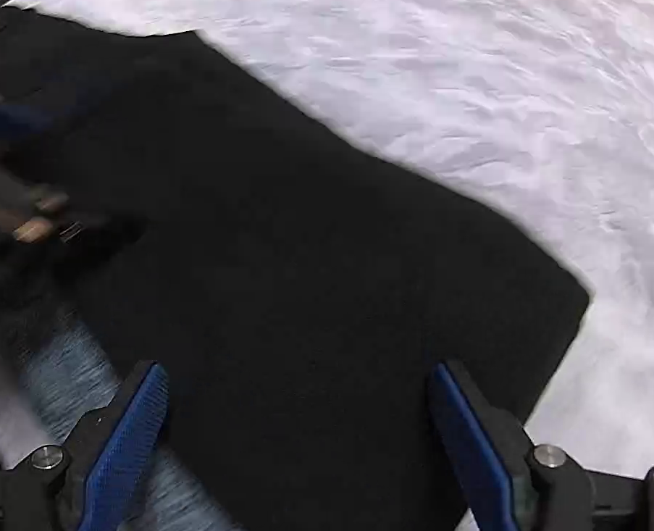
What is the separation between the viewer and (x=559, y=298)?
13.7 cm

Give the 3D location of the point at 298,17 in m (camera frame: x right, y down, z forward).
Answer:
(-0.017, -0.158, 0.251)

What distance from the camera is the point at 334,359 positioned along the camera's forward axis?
0.12 meters

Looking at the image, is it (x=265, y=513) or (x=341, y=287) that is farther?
(x=341, y=287)

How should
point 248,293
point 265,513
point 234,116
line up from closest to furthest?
1. point 265,513
2. point 248,293
3. point 234,116

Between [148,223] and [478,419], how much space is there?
4.83 inches

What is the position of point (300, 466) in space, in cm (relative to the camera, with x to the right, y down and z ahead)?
(-0.7, 5.3, 10.9)

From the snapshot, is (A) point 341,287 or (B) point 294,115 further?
(B) point 294,115

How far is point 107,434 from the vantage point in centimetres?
7.8

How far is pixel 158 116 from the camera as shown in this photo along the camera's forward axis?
0.575ft

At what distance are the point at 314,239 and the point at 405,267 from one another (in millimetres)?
31

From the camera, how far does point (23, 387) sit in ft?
0.39

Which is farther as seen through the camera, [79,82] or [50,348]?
[79,82]

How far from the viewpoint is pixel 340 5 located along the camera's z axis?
0.856ft

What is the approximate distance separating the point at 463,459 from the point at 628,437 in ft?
0.27

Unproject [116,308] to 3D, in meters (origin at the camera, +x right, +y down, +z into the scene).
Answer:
(-0.068, 0.015, 0.132)

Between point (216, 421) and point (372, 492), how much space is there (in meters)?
0.05

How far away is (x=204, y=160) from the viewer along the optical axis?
16.4 centimetres

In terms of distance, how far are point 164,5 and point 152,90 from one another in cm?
15.2

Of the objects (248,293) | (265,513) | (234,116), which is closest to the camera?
(265,513)

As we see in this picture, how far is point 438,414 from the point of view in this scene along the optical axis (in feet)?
0.36

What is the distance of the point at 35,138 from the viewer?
0.550 feet

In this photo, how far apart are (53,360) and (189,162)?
0.293ft
